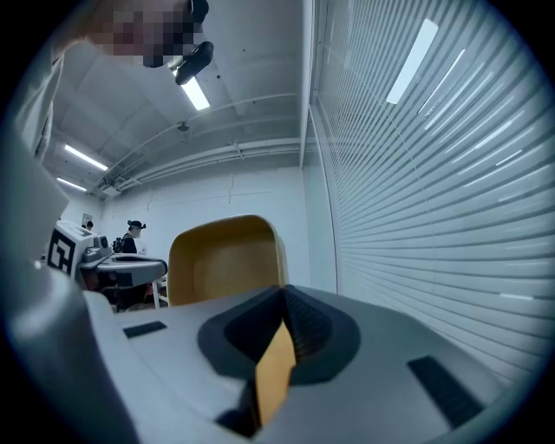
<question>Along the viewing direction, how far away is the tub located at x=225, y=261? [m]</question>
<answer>~0.147 m</answer>
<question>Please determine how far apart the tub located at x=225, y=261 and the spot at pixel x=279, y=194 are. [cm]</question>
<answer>~217.0 cm</answer>
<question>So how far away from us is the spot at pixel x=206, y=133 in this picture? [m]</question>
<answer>~2.113 m</answer>
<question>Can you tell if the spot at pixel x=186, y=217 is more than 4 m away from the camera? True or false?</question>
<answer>false</answer>
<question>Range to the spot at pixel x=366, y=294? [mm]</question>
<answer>~406 mm</answer>
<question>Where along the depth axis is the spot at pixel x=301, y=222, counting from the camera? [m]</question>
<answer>~2.087 m</answer>
